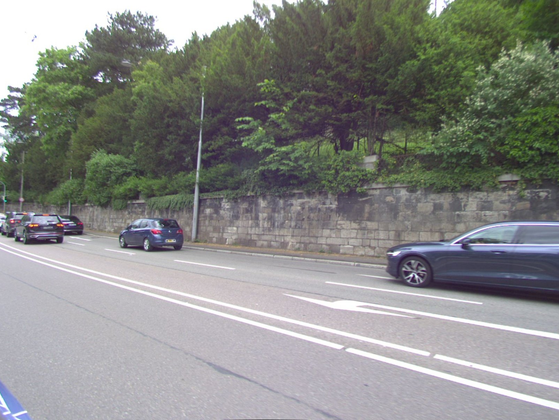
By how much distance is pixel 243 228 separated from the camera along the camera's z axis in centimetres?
1631

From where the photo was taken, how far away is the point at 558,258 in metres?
6.02

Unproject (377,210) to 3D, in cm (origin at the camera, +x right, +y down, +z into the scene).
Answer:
(338, 3, 1210)

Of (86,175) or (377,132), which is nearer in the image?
(377,132)

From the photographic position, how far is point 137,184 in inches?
927

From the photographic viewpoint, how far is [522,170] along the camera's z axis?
31.0ft

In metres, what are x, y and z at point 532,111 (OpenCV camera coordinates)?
(6.40, -2.43, 9.03)

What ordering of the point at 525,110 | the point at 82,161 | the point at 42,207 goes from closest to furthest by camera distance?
the point at 525,110, the point at 82,161, the point at 42,207

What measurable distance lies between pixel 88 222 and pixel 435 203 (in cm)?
3086

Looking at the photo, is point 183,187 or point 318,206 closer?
point 318,206

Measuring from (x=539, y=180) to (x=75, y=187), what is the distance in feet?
116

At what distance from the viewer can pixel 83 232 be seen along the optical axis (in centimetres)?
2609

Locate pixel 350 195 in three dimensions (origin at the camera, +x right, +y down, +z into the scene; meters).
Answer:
(2.57, -0.53, 12.79)

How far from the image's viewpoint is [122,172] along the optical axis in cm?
2640

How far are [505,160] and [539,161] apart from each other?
34.7 inches

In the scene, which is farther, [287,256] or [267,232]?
[267,232]

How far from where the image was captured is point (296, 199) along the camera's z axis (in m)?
14.4

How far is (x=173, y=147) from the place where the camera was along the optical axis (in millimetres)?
19794

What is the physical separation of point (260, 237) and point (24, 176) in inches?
1994

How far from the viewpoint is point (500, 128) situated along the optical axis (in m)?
10.5

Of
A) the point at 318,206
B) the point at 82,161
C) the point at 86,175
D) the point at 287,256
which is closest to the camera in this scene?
the point at 287,256

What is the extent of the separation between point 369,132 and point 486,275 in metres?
7.08

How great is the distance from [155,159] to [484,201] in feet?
60.1
